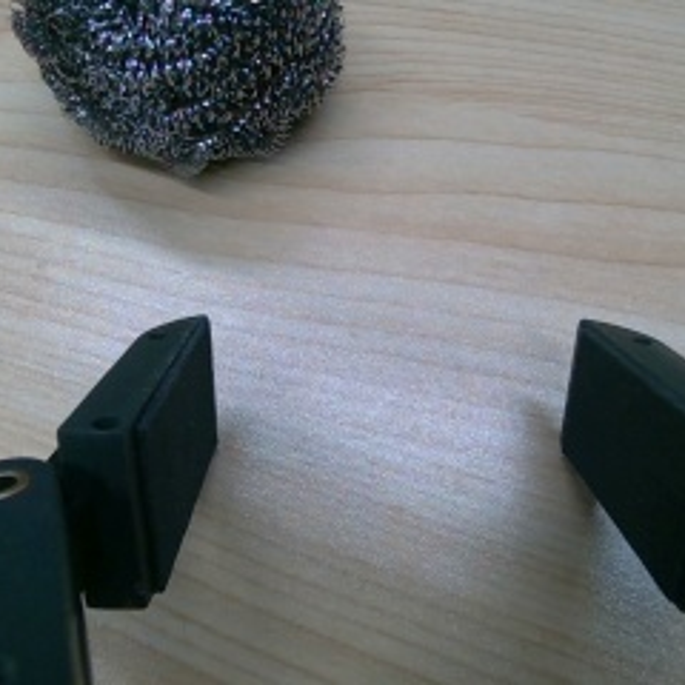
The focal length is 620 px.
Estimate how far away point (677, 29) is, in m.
0.165
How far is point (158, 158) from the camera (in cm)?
12.9
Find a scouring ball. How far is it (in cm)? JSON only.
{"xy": [189, 78], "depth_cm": 11.3}
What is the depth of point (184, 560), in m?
0.100
